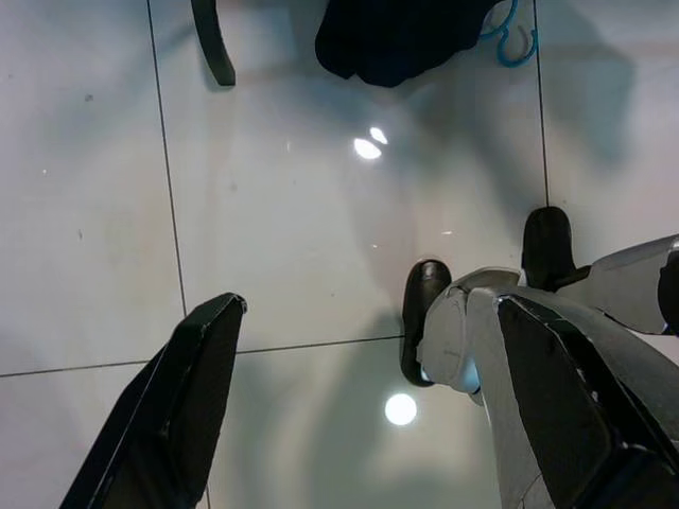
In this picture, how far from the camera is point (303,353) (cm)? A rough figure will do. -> about 60 cm
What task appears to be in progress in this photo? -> Apparently handling a dark garment
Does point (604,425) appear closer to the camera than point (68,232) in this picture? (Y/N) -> Y
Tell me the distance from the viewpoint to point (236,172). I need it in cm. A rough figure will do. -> about 58 cm
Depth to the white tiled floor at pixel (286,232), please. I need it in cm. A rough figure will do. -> about 59 cm
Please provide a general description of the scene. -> The photo looks down at a glossy, pale tiled floor, with the dark jaws of a gripper at the lower left and lower right. A person in light grey trousers and black footwear is at the right. Dark fabric and a blue hook-shaped item appear at the top.
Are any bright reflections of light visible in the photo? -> Yes, bright reflections are visible.
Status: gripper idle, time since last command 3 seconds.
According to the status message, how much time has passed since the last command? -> 3 seconds
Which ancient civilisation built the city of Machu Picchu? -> The Inca civilisation
